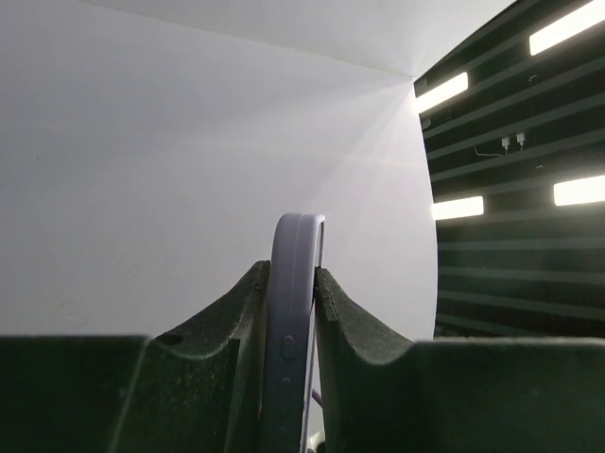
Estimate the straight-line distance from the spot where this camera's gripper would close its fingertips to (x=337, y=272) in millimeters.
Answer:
643

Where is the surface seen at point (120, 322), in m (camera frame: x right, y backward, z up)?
(-0.305, -0.640, -0.162)

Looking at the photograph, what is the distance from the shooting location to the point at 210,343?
0.073m

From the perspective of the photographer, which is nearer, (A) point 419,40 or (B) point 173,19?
(B) point 173,19

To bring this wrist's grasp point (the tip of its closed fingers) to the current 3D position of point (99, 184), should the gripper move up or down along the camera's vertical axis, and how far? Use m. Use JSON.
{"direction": "up", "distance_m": 0.098}

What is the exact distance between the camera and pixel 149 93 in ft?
2.321

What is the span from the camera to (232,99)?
2.505 feet

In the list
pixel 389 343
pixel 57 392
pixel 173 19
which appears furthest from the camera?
pixel 173 19

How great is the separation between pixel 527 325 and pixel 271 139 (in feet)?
7.199

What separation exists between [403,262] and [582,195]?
1.659m

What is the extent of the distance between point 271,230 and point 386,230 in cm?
26.7

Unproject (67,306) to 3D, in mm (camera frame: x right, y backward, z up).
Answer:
(-382, -614, -129)

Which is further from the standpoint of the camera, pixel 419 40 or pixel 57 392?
pixel 419 40

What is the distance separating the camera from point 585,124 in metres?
1.938

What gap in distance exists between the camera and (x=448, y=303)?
2773 mm

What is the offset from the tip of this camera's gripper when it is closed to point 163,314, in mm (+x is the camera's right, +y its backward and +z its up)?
(-236, -514, -135)

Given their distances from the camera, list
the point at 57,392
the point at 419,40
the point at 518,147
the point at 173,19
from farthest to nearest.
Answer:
the point at 518,147 > the point at 419,40 > the point at 173,19 > the point at 57,392

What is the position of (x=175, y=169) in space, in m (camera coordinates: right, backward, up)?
(-0.228, -0.701, 0.114)

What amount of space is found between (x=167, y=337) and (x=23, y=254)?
66.9 centimetres

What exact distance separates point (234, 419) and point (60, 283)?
66.2 cm

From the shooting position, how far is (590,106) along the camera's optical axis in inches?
74.77

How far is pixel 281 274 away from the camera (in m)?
0.119

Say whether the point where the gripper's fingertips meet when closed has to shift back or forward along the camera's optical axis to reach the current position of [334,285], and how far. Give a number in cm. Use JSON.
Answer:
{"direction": "back", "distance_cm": 3.0}

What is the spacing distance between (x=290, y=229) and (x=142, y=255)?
0.607 meters

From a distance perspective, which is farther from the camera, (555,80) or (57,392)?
(555,80)

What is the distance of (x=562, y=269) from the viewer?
2.041m

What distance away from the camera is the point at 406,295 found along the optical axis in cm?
83.8
